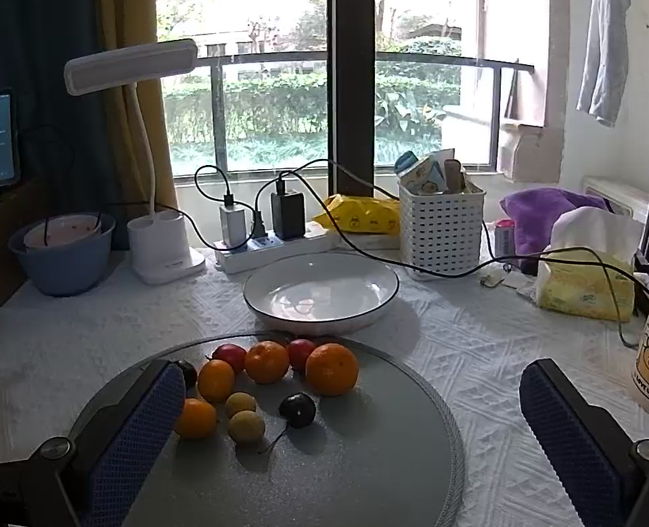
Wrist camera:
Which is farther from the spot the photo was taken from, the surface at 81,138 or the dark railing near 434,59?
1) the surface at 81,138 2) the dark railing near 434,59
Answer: 2) the dark railing near 434,59
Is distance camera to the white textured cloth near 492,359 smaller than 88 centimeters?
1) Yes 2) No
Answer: 1) Yes
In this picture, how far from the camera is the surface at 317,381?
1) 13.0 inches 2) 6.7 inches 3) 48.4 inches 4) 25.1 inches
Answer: 1) 13.0 inches
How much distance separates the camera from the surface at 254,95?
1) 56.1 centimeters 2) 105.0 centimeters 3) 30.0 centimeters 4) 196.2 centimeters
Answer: 4) 196.2 centimeters
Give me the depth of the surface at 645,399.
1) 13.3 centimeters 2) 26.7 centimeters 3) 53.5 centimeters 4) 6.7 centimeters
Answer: 2) 26.7 centimeters
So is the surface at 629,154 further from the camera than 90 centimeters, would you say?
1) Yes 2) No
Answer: 1) Yes
